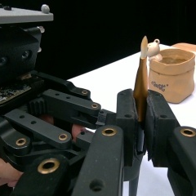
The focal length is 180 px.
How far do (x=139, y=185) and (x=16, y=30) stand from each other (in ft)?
0.617

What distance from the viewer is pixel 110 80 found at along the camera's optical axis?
1.438 feet

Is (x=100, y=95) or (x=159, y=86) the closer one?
(x=159, y=86)

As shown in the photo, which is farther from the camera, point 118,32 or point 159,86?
point 118,32

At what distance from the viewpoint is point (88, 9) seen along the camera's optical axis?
860 mm

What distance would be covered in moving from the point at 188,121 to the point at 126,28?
0.870 metres

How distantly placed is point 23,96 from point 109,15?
2.969ft

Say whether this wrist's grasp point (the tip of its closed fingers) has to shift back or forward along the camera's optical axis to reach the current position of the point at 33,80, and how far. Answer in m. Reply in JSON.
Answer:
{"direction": "forward", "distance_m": 0.042}

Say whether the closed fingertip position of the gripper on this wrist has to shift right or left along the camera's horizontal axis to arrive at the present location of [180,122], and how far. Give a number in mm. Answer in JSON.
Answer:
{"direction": "right", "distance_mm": 101}

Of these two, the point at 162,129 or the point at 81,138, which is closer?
the point at 162,129

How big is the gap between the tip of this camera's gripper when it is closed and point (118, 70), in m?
0.375

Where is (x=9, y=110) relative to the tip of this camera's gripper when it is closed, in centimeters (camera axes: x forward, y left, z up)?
(2.2, 8.5, -0.2)

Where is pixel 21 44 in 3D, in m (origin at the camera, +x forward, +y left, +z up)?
(0.125, 0.050, 0.035)

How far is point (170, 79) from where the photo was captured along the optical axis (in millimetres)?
277

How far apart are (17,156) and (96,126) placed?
0.056m

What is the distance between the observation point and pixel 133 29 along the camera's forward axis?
1033mm

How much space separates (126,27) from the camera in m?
1.005

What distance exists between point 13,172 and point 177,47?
600 mm

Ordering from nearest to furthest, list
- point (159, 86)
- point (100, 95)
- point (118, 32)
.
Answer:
point (159, 86) → point (100, 95) → point (118, 32)

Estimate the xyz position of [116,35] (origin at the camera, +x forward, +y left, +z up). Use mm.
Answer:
(984, -105, 349)

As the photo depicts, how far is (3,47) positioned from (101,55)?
887 mm

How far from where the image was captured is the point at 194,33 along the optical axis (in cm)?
122.2

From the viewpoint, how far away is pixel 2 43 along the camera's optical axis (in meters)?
0.117

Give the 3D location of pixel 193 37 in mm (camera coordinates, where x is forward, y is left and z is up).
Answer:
(1241, -713, 452)

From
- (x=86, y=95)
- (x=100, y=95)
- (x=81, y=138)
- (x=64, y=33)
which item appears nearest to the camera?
(x=81, y=138)

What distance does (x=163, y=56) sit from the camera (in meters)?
0.321

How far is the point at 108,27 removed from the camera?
3.096ft
